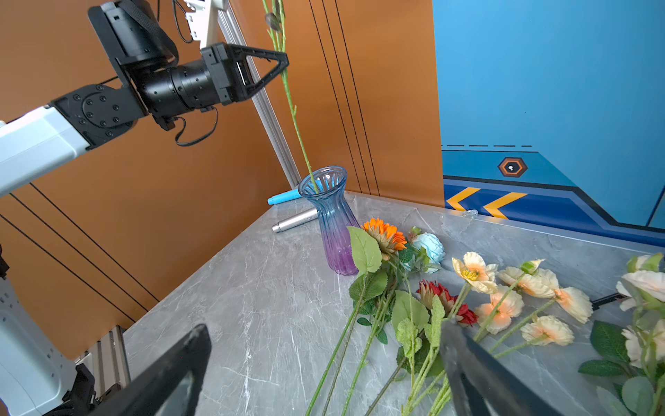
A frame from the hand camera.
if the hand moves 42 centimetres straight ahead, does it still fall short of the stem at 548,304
No
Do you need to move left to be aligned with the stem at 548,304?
No
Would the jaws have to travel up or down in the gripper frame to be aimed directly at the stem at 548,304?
Down
